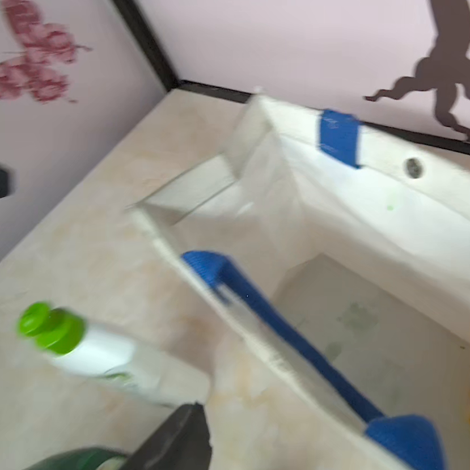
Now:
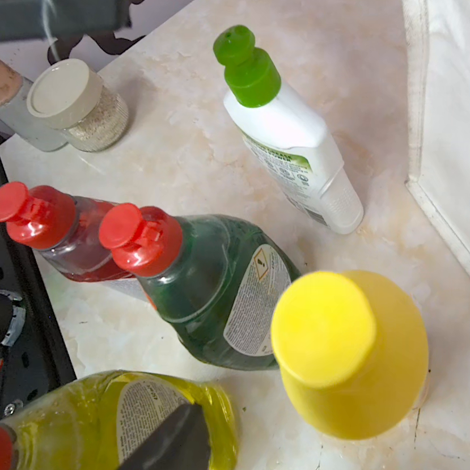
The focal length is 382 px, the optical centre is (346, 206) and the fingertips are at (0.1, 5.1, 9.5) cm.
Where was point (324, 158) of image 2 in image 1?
[142, 365]
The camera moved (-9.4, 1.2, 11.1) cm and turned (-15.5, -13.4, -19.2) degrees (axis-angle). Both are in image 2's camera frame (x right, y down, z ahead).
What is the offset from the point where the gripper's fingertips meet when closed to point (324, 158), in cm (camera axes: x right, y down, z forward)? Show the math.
Match in image 1: (142, 365)
Lens distortion: small
Without the rotation = (142, 365) rotated by (15.5, 13.4, 19.2) degrees = (233, 196)
Parallax in x = 233 - 324 = -91 px
Pixels from centre = 233 - 346 = -113 px
Depth = (focal length * move right - pixels from centre * move ahead) / parallax = (382 * (-9.4) - (-113) * 11.1) / (-91) = (-3590.8 - (-1254.3)) / (-91) = -2336.5 / (-91) = 25.7 cm
Right of the camera ≈ -1.5 cm
Down from the camera ≈ -3.0 cm
Offset = (right, down, depth) - fingertips = (-1.5, -3.0, 25.7) - (0.1, 5.1, 9.5) = (-1.6, -8.1, 16.2) cm
Would closing now pinch that exact spot? no
